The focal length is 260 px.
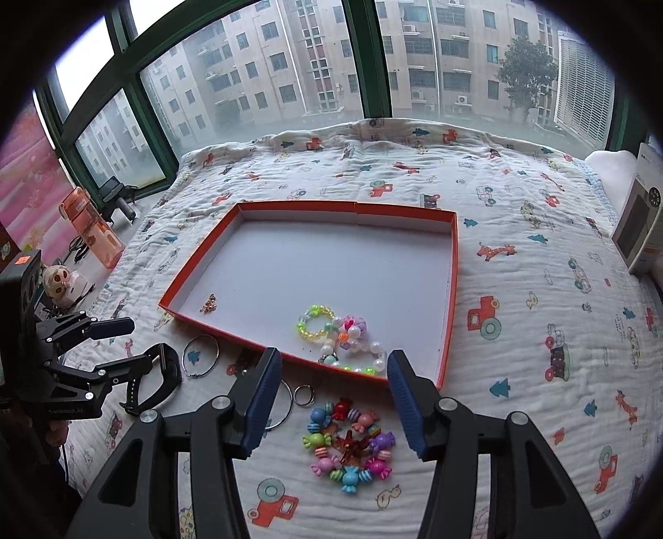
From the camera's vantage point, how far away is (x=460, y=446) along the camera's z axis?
54 mm

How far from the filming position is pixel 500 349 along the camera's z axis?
178 millimetres

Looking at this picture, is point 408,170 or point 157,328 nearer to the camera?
point 157,328

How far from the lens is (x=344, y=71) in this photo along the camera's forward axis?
36.9 centimetres

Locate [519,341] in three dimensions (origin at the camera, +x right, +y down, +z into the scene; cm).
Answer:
(16.3, 4.8, 17.7)

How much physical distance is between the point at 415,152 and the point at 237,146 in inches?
15.66

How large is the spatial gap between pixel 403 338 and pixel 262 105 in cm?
56.6

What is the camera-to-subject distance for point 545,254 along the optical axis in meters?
0.22

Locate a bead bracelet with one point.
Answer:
[342,338]

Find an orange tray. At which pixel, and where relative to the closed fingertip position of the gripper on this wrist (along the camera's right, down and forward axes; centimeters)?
[452, 290], offset (9.9, -3.3, 6.8)

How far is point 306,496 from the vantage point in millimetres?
138

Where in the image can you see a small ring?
(306, 394)

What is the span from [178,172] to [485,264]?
714mm

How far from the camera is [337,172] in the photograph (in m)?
0.39

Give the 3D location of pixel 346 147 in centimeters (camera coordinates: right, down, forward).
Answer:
(2.5, -26.5, 43.4)

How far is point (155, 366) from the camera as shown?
0.23m

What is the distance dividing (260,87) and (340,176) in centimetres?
31.7

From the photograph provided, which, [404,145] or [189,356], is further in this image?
[404,145]

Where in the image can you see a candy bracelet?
(350,446)

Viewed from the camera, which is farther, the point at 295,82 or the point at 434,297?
the point at 295,82

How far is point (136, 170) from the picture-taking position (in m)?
0.64
